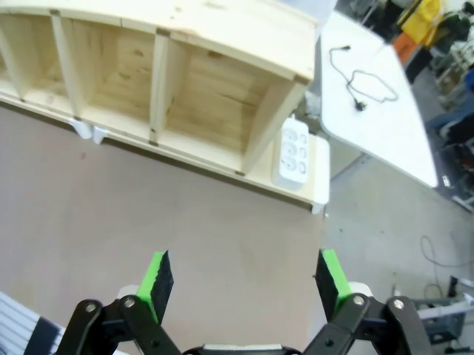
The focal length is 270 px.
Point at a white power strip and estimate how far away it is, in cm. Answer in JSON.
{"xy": [292, 142], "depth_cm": 60.4}
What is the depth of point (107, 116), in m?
0.514
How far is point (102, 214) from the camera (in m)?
0.493
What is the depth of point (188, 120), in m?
0.570
